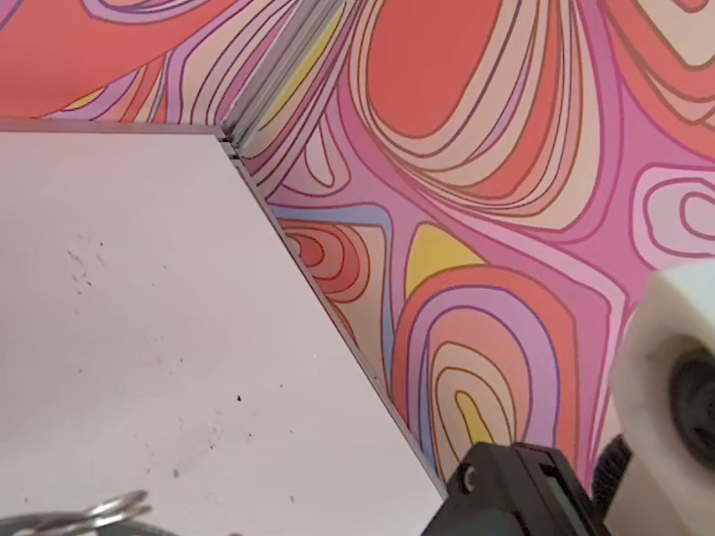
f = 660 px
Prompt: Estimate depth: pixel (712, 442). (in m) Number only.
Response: 0.101

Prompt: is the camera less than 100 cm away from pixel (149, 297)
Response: yes

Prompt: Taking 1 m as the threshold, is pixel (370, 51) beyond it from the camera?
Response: no

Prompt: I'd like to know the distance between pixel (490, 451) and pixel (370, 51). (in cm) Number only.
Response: 75.6

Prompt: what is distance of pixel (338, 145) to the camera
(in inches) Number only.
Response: 35.5

